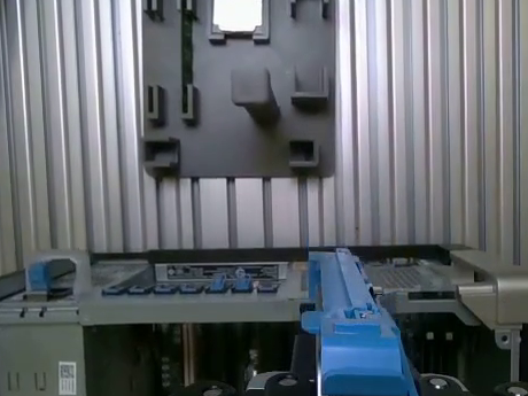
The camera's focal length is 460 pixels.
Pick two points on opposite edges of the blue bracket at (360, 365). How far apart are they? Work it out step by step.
Physical size ≈ 2.2 cm
Edges: (321, 372), (405, 357)
Size in pixels = √((405 − 321)² + (372 − 357)²) = 85 px
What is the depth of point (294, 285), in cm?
37.9
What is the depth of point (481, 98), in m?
0.50
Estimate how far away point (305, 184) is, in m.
0.50
